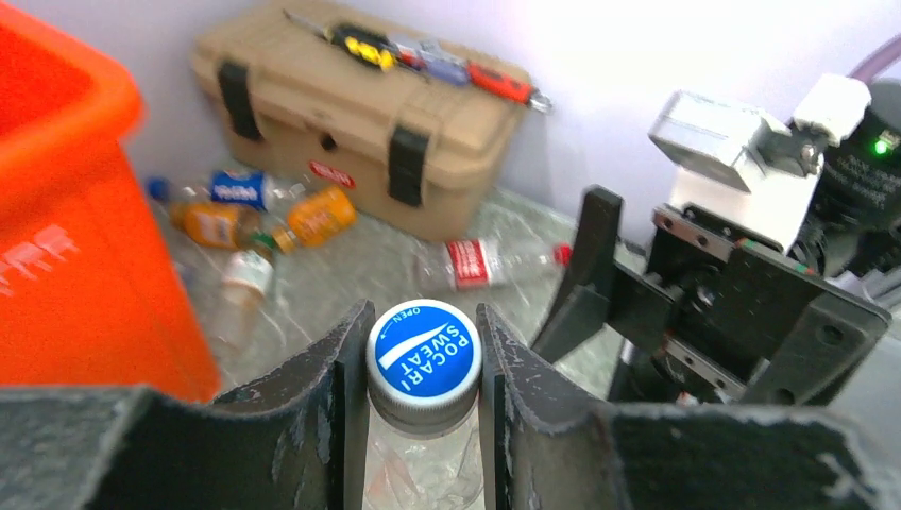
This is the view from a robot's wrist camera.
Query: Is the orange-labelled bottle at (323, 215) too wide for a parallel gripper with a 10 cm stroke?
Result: No
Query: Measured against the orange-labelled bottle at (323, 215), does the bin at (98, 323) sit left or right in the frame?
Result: left
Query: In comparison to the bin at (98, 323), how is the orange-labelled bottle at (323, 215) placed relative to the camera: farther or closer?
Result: farther
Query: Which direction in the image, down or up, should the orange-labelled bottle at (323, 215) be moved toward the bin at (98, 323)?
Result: down
